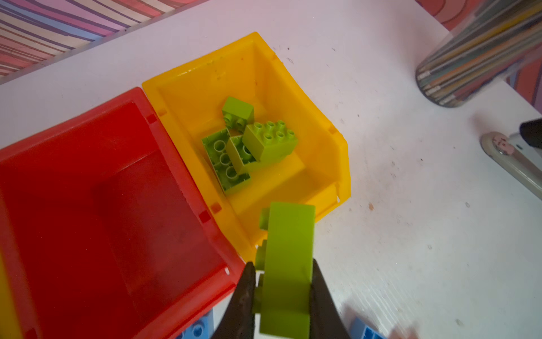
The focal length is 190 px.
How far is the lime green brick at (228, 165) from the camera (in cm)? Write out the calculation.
True size ≈ 6.5 cm
Edges: (213, 134), (239, 189)
Size in the image = √((239 − 213)² + (189 − 134)²) = 61 px
Distance = focal length × true size ÷ size in the image = 190 × 6.5 ÷ 61 = 20.2 cm
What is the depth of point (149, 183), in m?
0.21
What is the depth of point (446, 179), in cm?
24.5
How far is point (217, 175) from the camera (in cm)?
20.2
